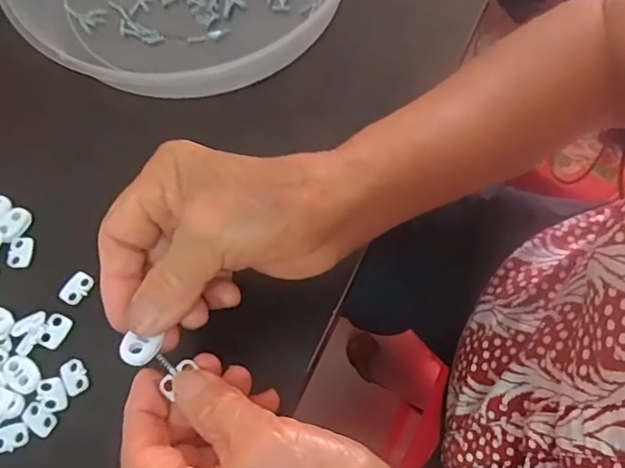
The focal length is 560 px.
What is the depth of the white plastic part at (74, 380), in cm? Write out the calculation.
Opposite edges: (67, 361), (81, 393)
Physical size ≈ 1.8 cm
Size in the image = sqrt((81 - 67)^2 + (393 - 361)^2) = 35 px
Distance = focal length * physical size / size in the image = 560 * 1.8 / 35 = 28.8 cm
